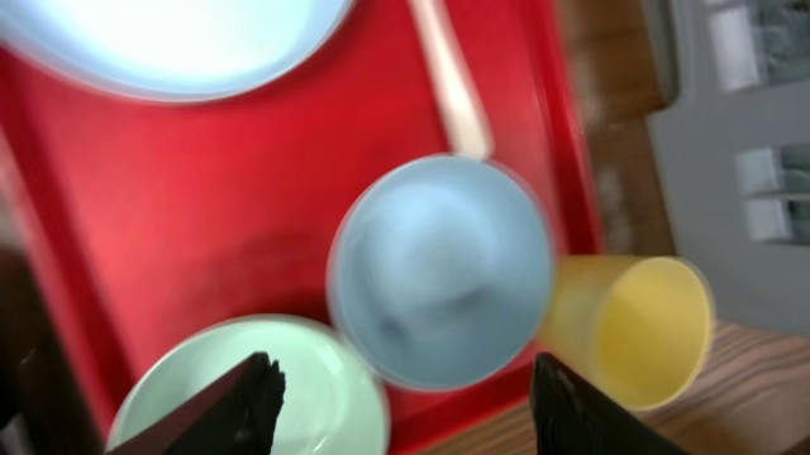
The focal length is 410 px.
| fingertip approach offset of the red plastic tray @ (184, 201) | 12.6 cm |
| the red plastic tray lateral offset from the fingertips | 11.4 cm to the left |
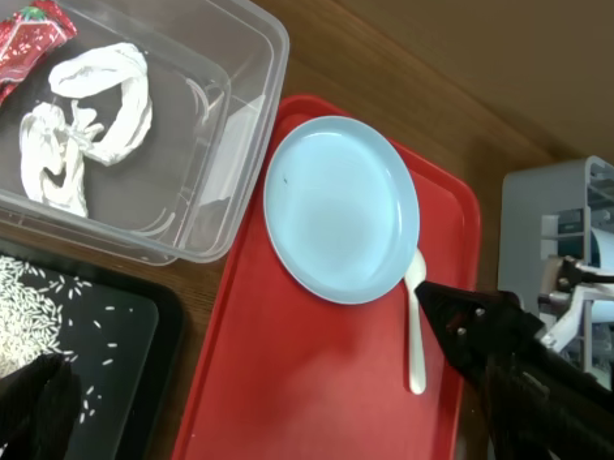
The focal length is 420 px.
| fingertip approach offset of the red plastic tray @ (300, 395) | 20.4 cm |
| the spoon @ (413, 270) lateral offset from the fingertips | 14.6 cm to the right |
